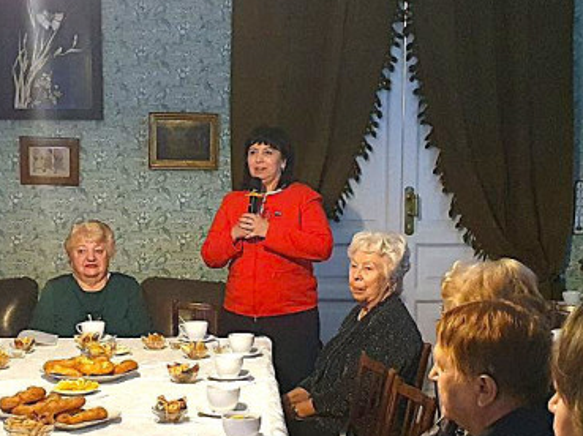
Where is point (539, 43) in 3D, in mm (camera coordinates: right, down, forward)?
(1224, -868, 5266)

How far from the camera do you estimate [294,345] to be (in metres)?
4.52

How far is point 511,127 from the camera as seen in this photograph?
17.3 feet

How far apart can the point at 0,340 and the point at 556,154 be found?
2980 mm

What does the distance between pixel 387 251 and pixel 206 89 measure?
1.96 meters

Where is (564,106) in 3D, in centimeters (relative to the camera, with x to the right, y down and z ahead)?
(135, -55, 529)

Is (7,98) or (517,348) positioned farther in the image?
(7,98)

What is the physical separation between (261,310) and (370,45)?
1.53 meters

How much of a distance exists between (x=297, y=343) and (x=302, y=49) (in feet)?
5.06

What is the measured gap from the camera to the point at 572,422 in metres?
1.29

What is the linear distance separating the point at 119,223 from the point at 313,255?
4.16ft

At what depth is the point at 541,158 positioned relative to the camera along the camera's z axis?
17.3 ft

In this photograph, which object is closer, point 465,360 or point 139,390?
point 465,360

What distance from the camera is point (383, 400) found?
2922 millimetres

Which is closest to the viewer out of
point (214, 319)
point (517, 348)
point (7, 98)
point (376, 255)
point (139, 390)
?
point (517, 348)

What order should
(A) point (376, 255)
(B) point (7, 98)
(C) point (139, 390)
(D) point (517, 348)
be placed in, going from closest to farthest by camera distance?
1. (D) point (517, 348)
2. (C) point (139, 390)
3. (A) point (376, 255)
4. (B) point (7, 98)

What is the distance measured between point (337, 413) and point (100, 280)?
1.27 m

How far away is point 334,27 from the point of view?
5152mm

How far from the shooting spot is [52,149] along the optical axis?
16.9 ft

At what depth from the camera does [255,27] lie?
5.16m

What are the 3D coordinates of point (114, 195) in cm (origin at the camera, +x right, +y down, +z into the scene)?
(-91, -12, 522)

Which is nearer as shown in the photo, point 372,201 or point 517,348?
point 517,348

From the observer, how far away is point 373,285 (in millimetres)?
3576
